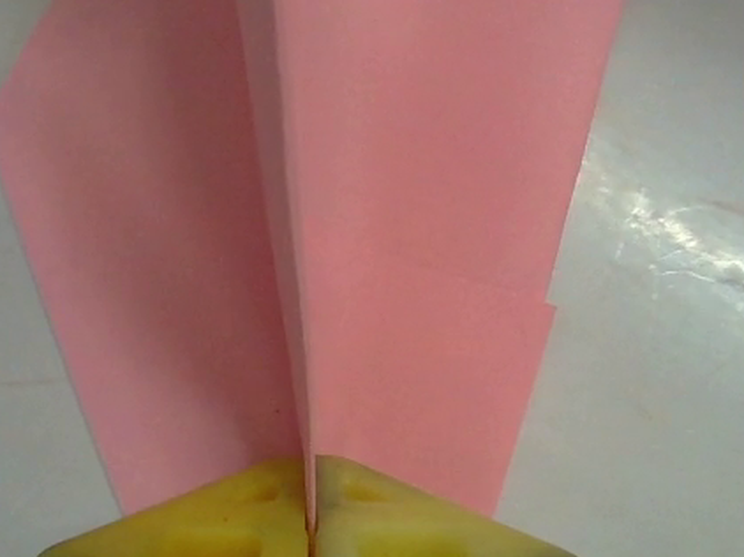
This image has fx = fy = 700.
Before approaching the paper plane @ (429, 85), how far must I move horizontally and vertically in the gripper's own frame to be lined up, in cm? right 2, then up 4
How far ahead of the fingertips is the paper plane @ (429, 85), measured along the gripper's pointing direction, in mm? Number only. 48
